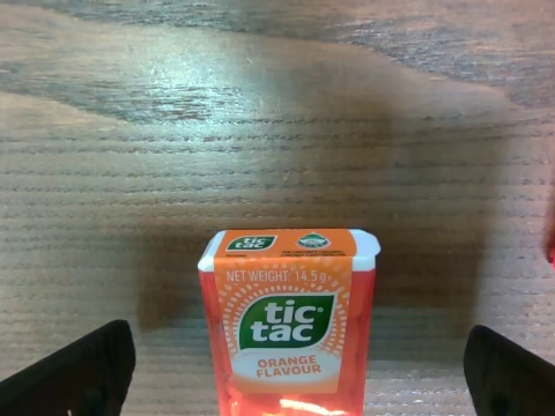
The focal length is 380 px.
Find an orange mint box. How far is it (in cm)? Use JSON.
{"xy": [288, 277], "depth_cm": 8.1}
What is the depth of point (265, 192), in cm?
9.0
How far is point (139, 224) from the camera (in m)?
0.094
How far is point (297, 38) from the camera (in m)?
0.078
